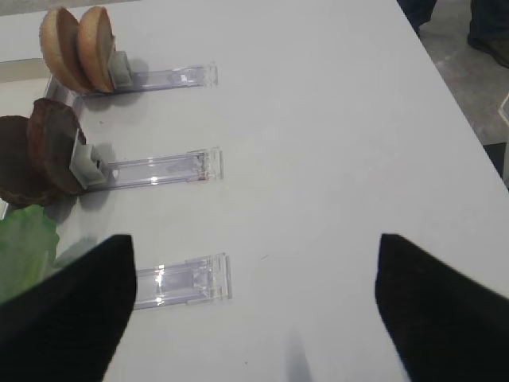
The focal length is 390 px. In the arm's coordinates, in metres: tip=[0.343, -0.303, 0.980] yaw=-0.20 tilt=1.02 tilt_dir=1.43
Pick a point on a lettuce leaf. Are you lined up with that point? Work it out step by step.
Lettuce leaf: at (24, 246)
Where the gripper would land, going straight down: (277, 379)
Error right in the picture: about -0.175 m
Error up in the picture: about 0.074 m
Picture right, in the arm's axes = (cos(yaw), sin(yaw)) = (cos(-0.20), sin(-0.20)) = (0.980, -0.199)
Picture up, in the arm's axes = (-sin(yaw), cos(yaw)) = (0.199, 0.980)
Move = error right * picture right + error up * picture up = -0.175 * (0.980, -0.199) + 0.074 * (0.199, 0.980) = (-0.157, 0.107) m
Target = tip + move = (0.343, -0.303) + (-0.157, 0.107) = (0.186, -0.196) m
Length of the move = sqrt((-0.157)^2 + 0.107^2) = 0.190 m
Lined up (within 0.02 m)? 0.190 >= 0.02, so no
